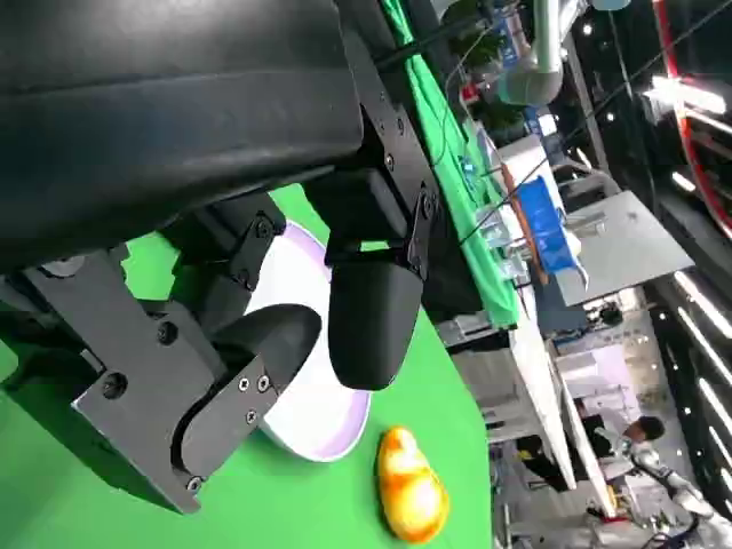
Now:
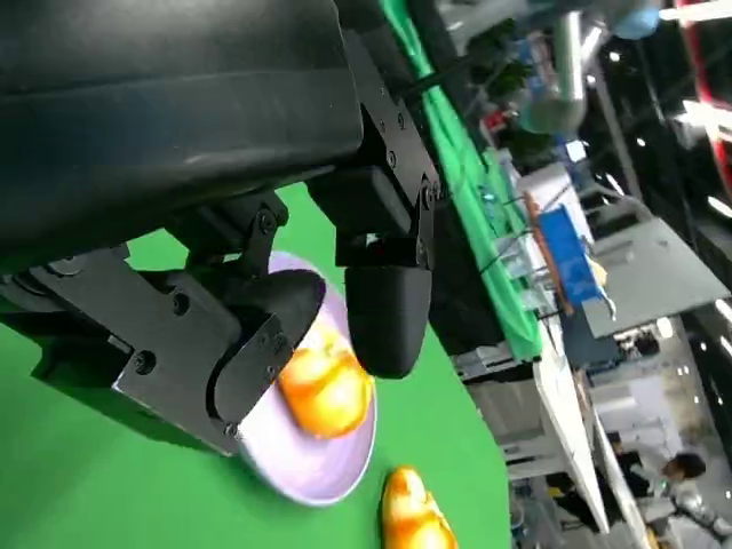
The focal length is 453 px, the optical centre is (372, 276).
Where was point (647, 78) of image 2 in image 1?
[619, 52]
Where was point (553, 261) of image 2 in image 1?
[530, 231]
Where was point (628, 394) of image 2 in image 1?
[592, 361]
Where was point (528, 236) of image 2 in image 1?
[507, 207]
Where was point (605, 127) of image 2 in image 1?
[576, 101]
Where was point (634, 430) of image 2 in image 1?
[596, 396]
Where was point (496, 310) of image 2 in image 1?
[476, 280]
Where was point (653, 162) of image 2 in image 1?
[621, 137]
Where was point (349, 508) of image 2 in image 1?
[347, 463]
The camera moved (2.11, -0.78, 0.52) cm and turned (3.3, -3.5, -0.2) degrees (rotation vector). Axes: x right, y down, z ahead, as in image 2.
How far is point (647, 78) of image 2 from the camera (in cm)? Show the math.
Same point in image 1: (619, 52)
Lens distortion: small
With the camera's turn undone = (619, 52) rotated by (-3.3, 3.5, 0.2) degrees = (650, 77)
Parallax in x = 650 - 647 = 3 px, too small to triangulate
Estimated depth: about 477.0 cm
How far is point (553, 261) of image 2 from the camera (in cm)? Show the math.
Same point in image 1: (530, 231)
Lens distortion: small
With the camera's turn undone = (530, 231) rotated by (-3.3, 3.5, 0.2) degrees = (561, 257)
Parallax in x = 561 - 553 = 8 px, too small to triangulate
Estimated depth: about 106.1 cm
